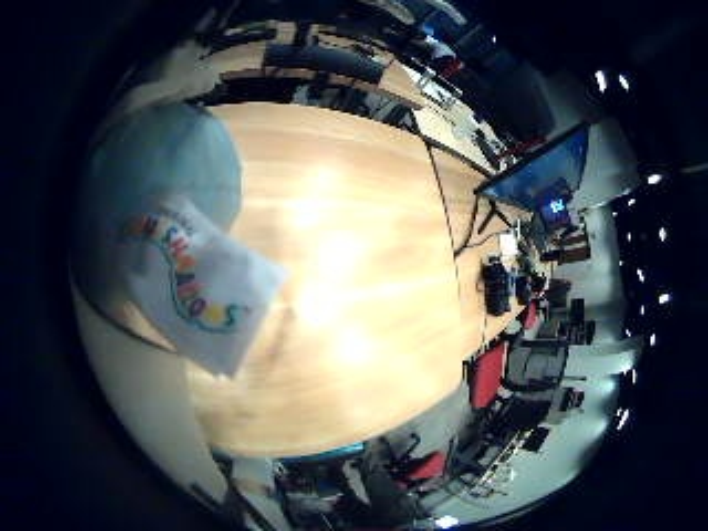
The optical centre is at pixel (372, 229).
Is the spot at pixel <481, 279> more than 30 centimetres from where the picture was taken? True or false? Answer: True.
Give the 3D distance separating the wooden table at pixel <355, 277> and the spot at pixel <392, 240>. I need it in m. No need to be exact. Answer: 0.11 metres.
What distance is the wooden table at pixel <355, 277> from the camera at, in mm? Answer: 275 millimetres.
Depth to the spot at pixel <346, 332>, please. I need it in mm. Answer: 247 millimetres.
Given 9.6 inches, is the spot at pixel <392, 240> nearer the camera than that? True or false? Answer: False.
